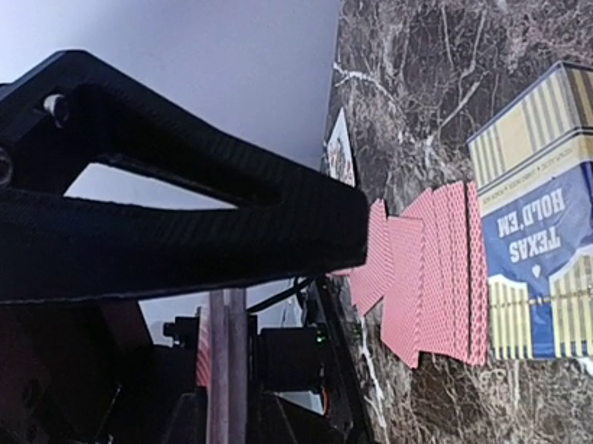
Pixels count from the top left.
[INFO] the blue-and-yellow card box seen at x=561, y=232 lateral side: right
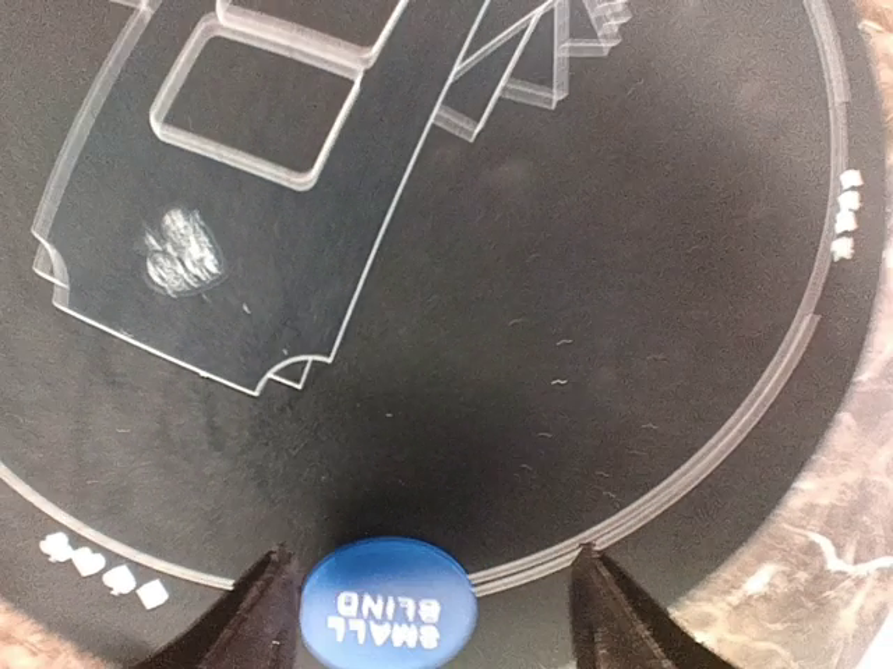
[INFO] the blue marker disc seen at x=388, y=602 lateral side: left
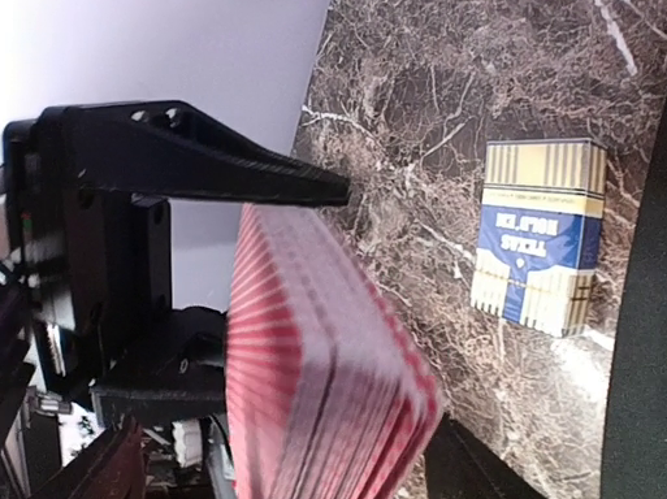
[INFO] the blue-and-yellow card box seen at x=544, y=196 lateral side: right
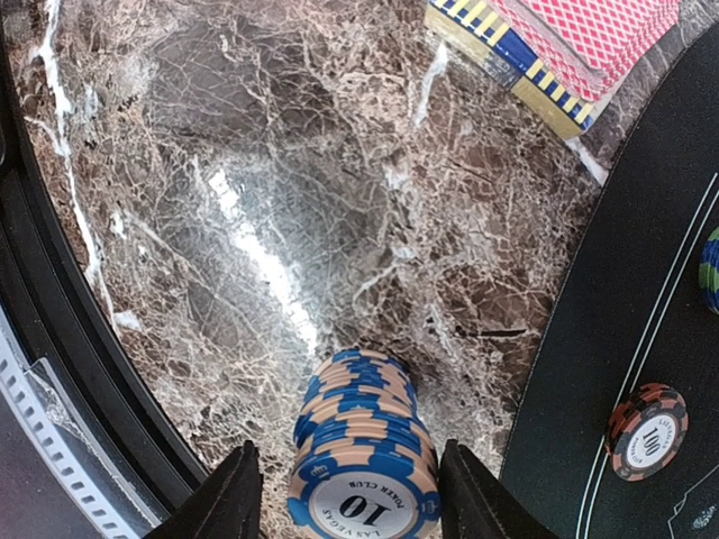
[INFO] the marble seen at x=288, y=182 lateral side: left
